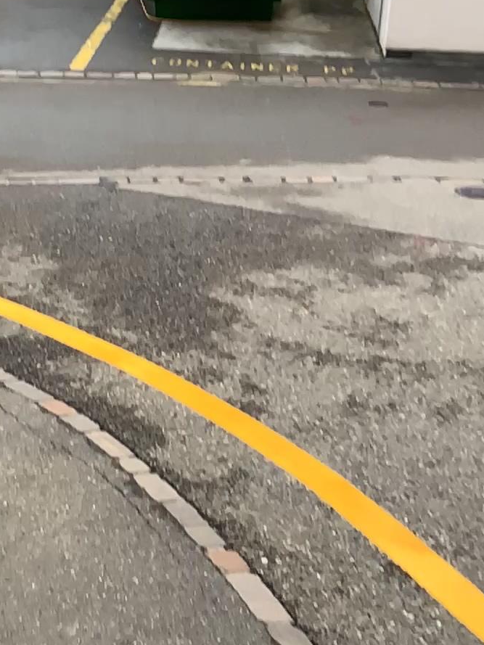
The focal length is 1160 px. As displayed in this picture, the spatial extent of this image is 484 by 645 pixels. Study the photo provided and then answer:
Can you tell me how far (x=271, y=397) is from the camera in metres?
4.94

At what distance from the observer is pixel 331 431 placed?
473 cm

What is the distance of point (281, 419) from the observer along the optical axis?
4.78 meters

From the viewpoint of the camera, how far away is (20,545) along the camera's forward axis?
3801 millimetres

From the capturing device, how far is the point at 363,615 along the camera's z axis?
3605mm

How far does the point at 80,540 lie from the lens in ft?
12.7
